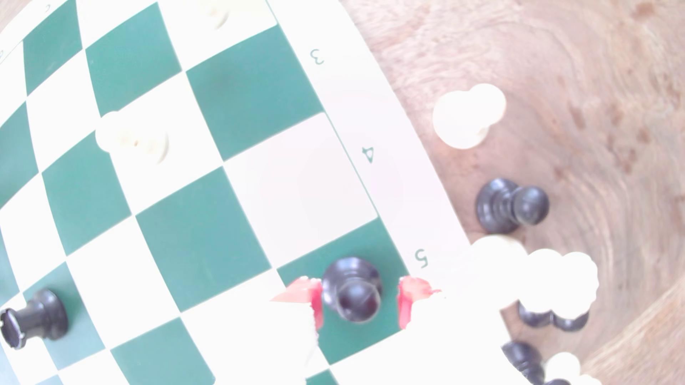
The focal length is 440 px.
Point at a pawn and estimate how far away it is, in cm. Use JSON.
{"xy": [512, 206], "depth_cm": 12.2}
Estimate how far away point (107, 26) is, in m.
0.133
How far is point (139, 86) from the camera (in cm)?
13.4
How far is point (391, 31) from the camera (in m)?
0.144
